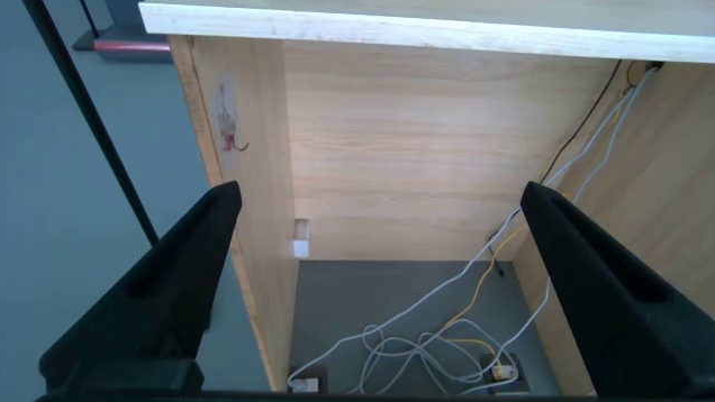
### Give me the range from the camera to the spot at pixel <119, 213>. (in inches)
It's 53.8 inches away.

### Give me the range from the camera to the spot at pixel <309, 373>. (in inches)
It's 40.2 inches away.

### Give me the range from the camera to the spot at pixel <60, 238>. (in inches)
It's 50.9 inches away.

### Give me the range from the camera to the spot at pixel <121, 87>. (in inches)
It's 73.6 inches away.

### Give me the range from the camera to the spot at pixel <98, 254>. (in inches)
It's 49.7 inches away.

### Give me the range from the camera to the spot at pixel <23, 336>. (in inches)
It's 42.5 inches away.

